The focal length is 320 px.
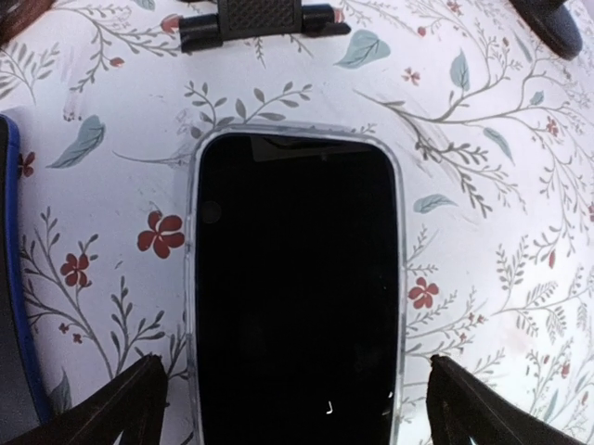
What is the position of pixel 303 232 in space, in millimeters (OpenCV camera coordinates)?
(3, 5, 103)

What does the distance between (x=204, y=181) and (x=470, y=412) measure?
104mm

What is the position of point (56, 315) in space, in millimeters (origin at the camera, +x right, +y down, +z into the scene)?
(-87, 36, 90)

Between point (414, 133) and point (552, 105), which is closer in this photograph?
point (414, 133)

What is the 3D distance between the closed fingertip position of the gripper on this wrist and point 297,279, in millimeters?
33

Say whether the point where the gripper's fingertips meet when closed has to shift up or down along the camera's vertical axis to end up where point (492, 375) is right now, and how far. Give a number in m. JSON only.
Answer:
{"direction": "down", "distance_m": 0.027}

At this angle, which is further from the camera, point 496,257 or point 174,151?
point 496,257

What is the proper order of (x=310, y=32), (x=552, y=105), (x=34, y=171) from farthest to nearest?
(x=552, y=105) > (x=310, y=32) > (x=34, y=171)

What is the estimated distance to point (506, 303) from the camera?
13.1 cm

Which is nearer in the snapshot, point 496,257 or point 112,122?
point 112,122

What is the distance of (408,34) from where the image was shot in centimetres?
14.3

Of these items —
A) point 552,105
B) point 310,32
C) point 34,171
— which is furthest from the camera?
point 552,105

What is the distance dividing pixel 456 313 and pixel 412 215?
0.049 meters

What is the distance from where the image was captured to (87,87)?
0.104 meters

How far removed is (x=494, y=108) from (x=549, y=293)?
11.3cm

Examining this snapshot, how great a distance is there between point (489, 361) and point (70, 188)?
0.199m

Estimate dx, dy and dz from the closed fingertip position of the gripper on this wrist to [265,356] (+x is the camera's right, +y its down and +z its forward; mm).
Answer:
(-9, -7, 2)

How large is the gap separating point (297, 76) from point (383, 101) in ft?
0.131

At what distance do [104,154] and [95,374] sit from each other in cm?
8.2

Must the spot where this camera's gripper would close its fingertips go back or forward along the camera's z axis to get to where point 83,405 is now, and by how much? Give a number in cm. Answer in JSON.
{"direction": "back", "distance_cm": 3.6}

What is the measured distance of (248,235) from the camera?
0.100 meters

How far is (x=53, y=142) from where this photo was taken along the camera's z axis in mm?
98

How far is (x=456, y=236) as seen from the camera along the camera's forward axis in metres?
0.129

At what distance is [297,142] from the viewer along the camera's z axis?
4.21 inches

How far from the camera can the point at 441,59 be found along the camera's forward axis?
0.475ft

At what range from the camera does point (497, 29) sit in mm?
167

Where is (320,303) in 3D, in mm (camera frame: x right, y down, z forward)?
(9, 28, 101)
